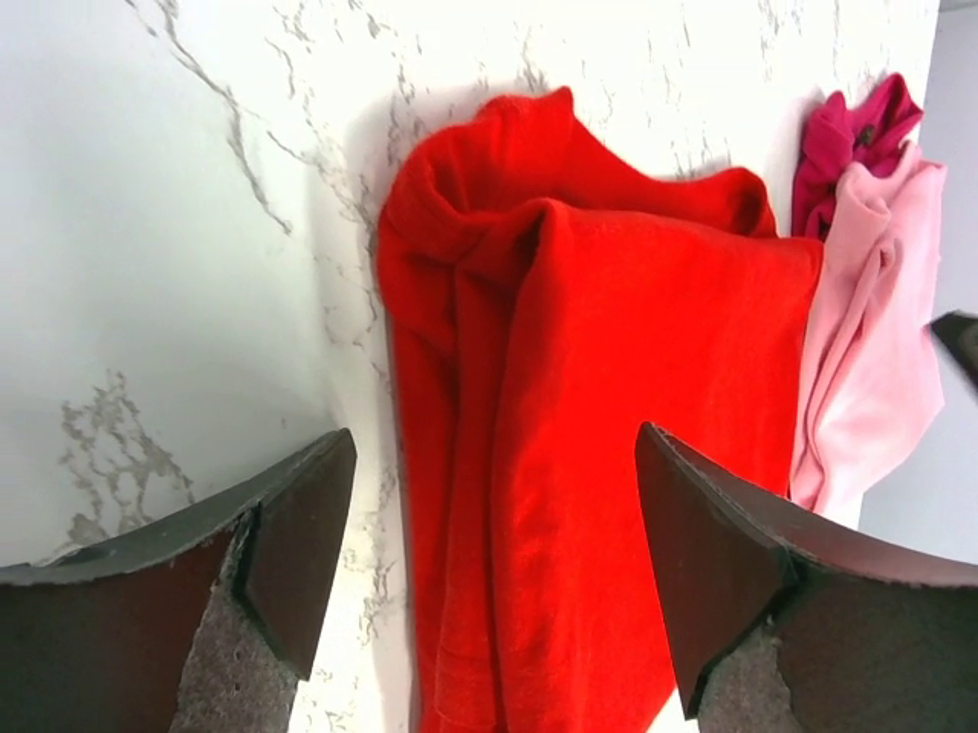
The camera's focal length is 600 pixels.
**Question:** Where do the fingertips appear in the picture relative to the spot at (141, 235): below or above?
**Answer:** Below

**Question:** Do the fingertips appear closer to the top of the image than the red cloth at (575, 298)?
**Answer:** No

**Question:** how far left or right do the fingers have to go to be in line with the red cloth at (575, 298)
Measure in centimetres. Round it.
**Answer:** Right by 2cm

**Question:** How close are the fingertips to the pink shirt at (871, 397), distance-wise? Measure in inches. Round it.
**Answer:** ~13in

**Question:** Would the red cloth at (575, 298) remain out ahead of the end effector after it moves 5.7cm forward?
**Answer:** No

